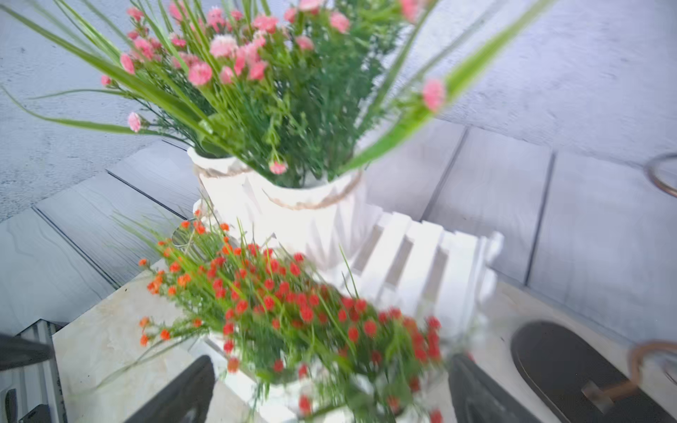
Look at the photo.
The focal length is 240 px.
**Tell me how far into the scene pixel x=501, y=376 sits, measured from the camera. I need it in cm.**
37

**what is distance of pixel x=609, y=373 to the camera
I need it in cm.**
34

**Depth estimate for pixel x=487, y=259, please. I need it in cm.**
20

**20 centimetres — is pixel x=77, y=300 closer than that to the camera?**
no

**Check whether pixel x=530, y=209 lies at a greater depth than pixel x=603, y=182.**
yes

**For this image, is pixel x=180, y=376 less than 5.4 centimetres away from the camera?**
no

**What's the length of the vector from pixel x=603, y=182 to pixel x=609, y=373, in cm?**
26

